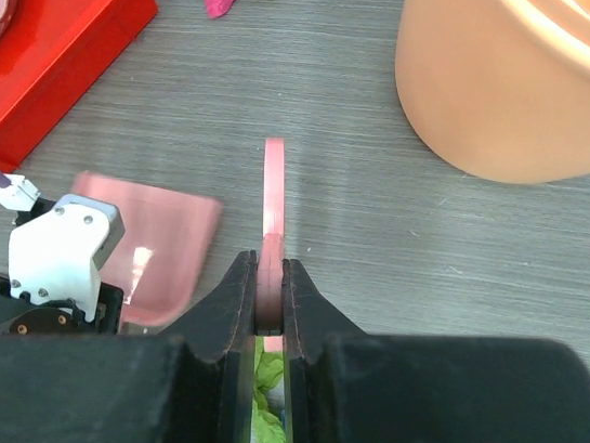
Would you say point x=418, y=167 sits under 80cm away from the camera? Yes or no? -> Yes.
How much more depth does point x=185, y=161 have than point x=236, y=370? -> 33.9cm.
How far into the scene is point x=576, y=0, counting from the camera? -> 39.0cm.
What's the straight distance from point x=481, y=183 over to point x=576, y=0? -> 19.0cm.
